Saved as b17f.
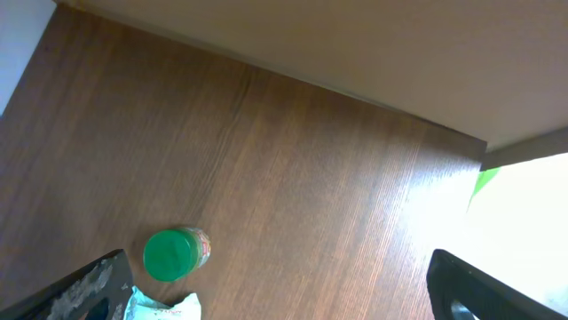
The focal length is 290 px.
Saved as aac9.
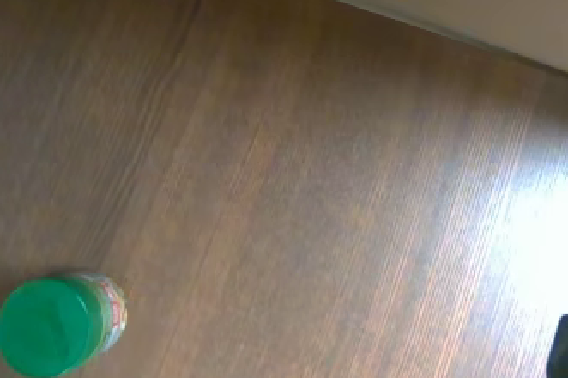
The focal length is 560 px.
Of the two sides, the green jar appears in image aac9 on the left.
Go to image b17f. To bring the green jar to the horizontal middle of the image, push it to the right.
